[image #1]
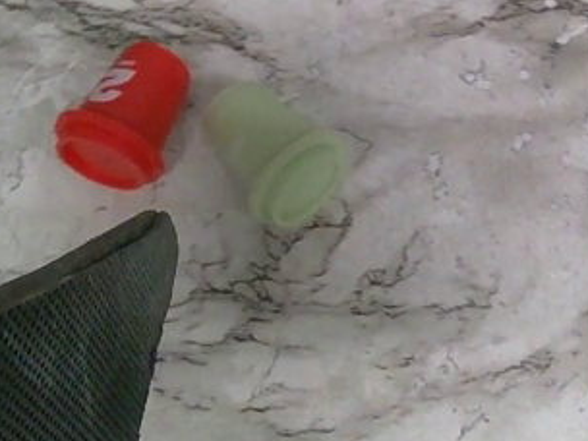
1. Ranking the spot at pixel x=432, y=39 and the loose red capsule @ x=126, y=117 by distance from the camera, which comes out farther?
The spot at pixel x=432, y=39 is further.
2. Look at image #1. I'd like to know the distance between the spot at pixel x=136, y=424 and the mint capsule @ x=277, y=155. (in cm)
About 11.2 centimetres apart.
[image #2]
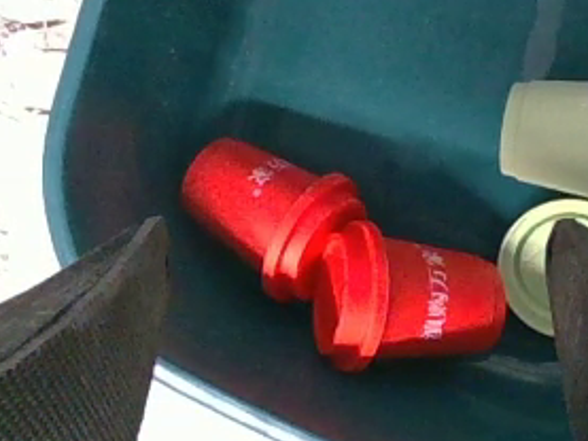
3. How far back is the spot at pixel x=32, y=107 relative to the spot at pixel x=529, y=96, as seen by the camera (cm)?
The spot at pixel x=32, y=107 sits 7.4 centimetres further back.
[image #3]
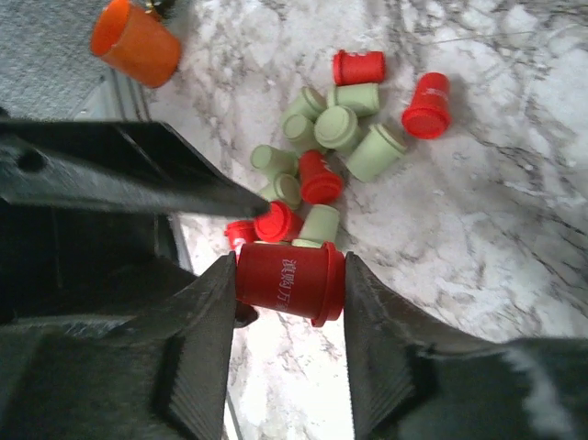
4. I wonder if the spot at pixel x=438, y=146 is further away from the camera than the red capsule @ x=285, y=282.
yes
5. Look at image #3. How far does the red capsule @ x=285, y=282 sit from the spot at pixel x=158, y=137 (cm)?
I get 9.1 centimetres.
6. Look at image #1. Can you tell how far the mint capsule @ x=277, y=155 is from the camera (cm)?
Roughly 23.4 centimetres.
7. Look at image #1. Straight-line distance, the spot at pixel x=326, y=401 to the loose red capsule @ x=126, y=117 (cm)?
Just about 10.9 centimetres.
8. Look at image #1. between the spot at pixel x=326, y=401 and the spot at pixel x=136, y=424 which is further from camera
The spot at pixel x=326, y=401 is deeper.
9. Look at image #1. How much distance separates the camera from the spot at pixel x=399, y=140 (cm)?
Close to 26.9 centimetres.
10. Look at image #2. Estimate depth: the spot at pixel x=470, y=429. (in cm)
About 19.9 centimetres.
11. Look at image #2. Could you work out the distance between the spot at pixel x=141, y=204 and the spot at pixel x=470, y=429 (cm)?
About 9.9 centimetres apart.
